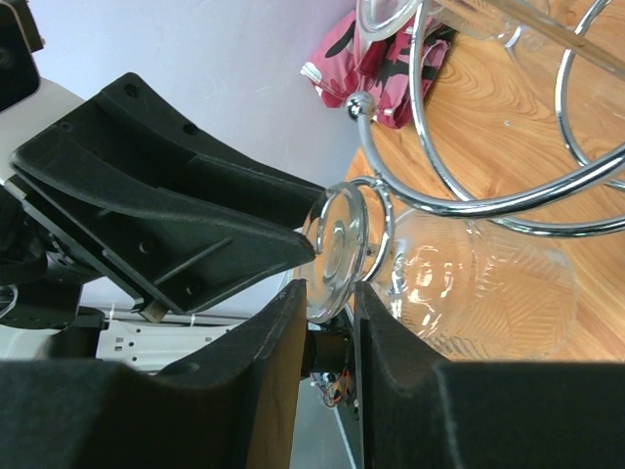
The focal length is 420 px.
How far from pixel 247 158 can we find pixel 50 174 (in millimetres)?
78

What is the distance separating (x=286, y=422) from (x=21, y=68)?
19.0 centimetres

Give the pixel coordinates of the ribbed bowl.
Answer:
(482, 284)

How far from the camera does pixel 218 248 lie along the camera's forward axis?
0.186 meters

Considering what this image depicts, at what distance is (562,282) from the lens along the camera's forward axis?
1.105ft

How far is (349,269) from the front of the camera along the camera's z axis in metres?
0.152

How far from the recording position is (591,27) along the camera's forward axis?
0.351m

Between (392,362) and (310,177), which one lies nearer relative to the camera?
(392,362)

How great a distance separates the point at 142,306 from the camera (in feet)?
0.680

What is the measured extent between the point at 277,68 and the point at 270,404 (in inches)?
26.33

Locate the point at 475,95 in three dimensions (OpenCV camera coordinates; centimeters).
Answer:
(19.2, -16.4, 47.8)

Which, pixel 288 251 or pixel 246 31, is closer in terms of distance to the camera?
pixel 288 251

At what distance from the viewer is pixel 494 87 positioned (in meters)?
0.451

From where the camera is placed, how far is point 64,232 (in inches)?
7.53

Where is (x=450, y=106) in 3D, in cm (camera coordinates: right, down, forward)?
(17.4, -16.2, 51.4)

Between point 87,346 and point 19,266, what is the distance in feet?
1.036

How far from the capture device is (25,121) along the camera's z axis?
193 millimetres

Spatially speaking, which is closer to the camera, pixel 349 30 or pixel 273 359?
pixel 273 359
